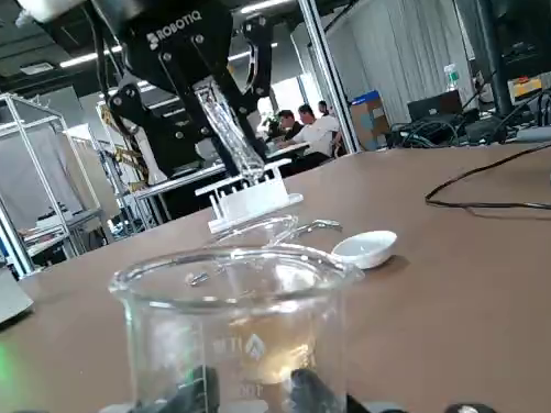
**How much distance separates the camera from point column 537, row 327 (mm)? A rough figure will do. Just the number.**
251

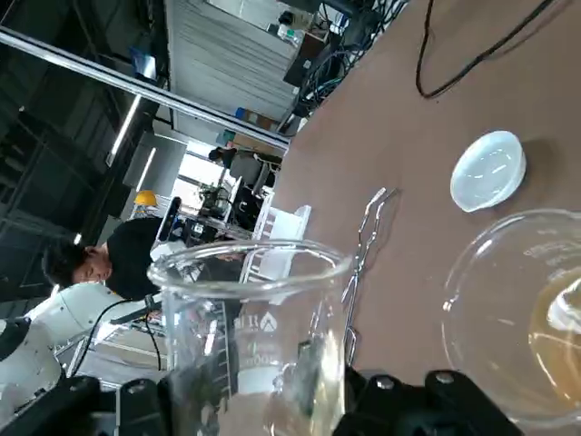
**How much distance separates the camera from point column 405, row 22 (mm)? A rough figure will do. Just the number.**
620

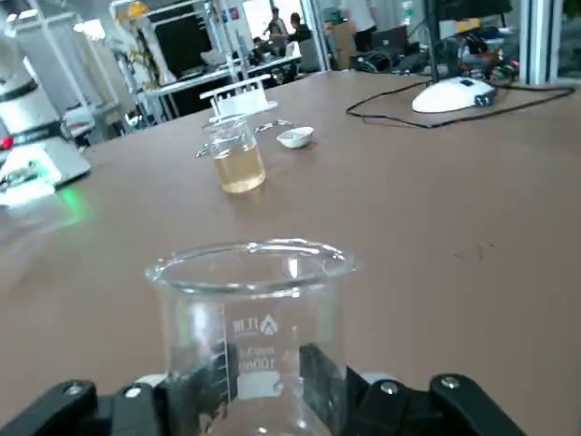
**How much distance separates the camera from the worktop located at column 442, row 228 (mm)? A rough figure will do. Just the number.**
321

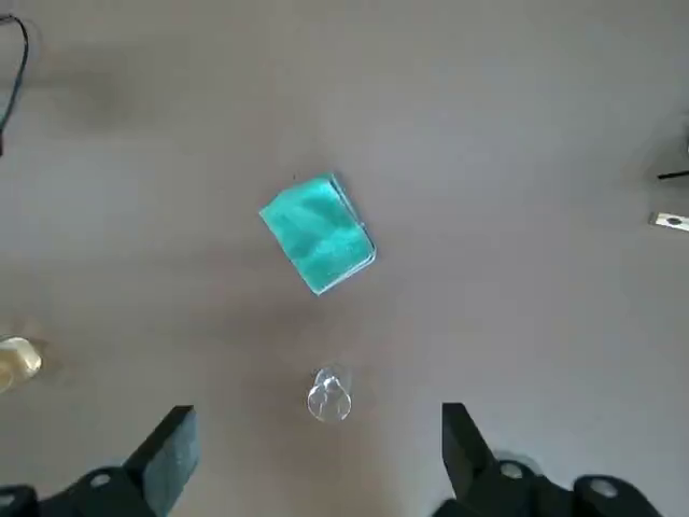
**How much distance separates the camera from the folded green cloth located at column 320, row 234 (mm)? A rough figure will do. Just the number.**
587

